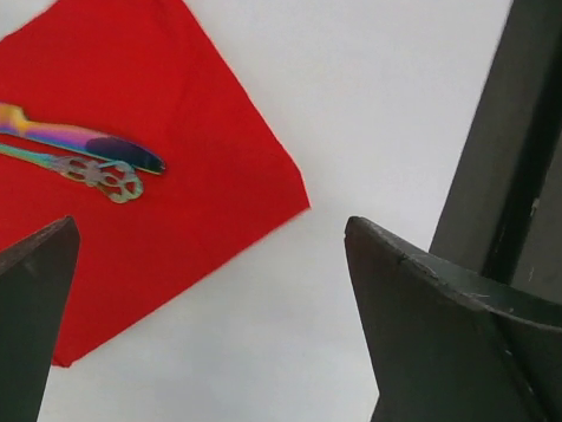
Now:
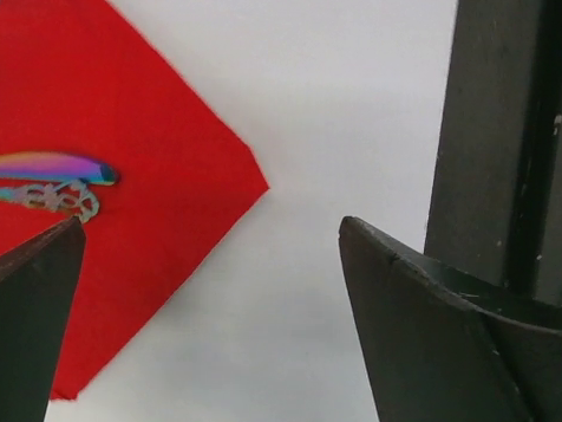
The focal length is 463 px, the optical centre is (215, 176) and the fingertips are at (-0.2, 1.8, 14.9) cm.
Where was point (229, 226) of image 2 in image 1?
[265, 233]
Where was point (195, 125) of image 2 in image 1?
[252, 139]
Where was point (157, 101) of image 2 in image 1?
[220, 109]
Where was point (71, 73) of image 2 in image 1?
[139, 65]
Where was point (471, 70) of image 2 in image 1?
[478, 148]
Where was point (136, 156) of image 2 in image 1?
[188, 154]
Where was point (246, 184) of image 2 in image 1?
[289, 200]
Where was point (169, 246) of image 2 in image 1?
[204, 239]
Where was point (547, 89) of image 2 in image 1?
[529, 178]
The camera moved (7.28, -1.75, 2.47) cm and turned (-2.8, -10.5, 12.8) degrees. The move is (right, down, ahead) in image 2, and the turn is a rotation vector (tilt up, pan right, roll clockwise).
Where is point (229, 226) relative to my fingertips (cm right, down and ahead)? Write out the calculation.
Same point in image 1: (265, 233)
Lens distortion: small
Corrected for the turn = (265, 233) rotated by (2.8, 10.5, -12.8) degrees = (362, 189)
Shift in x = 362 - 229 = 133 px
Pixels from centre = 362 - 215 = 147 px
Depth = (focal length * move right - pixels from centre * move ahead) / shift = (463 * 7.28 - 147 * 2.47) / 133 = (3370.64 - 363.09) / 133 = 3007.55 / 133 = 22.6 cm
Right of the camera = (x - centre x) * depth / focal length = (229 - 215) * 22.6 / 463 = 0.7 cm
Down from the camera = (y - centre y) * depth / focal length = (226 - 176) * 22.6 / 463 = 2.4 cm
From the fingertips = (right, down, depth) - fingertips = (0.7, 2.4, 22.6) - (-0.2, 1.8, 14.9) = (0.9, 0.6, 7.7) cm
If I closed now, would that point be between the fingertips? no
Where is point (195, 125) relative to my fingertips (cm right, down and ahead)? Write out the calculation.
Same point in image 1: (252, 139)
Lens distortion: small
Corrected for the turn = (252, 139) rotated by (2.8, 10.5, -12.8) degrees = (327, 98)
Shift in x = 327 - 195 = 132 px
Pixels from centre = 327 - 215 = 112 px
Depth = (focal length * move right - pixels from centre * move ahead) / shift = (463 * 7.28 - 112 * 2.47) / 132 = (3370.64 - 276.64) / 132 = 3094 / 132 = 23.4 cm
Right of the camera = (x - centre x) * depth / focal length = (195 - 215) * 23.4 / 463 = -1.0 cm
Down from the camera = (y - centre y) * depth / focal length = (125 - 176) * 23.4 / 463 = -2.6 cm
From the fingertips = (right, down, depth) - fingertips = (-1.0, -2.6, 23.4) - (-0.2, 1.8, 14.9) = (-0.8, -4.4, 8.5) cm
If I closed now, would that point be between the fingertips? no
